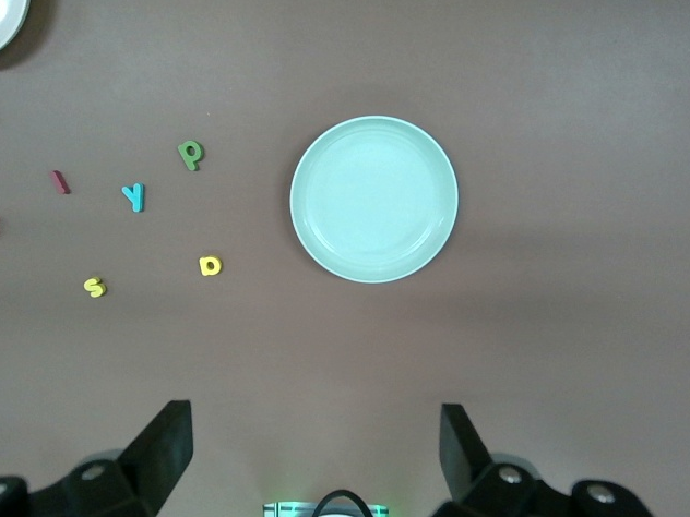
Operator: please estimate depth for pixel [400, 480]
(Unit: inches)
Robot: 25.6 inches
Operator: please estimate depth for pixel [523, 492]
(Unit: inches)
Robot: 3.8 inches
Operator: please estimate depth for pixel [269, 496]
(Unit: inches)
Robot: 25.9 inches
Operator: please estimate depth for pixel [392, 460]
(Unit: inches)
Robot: 25.1 inches
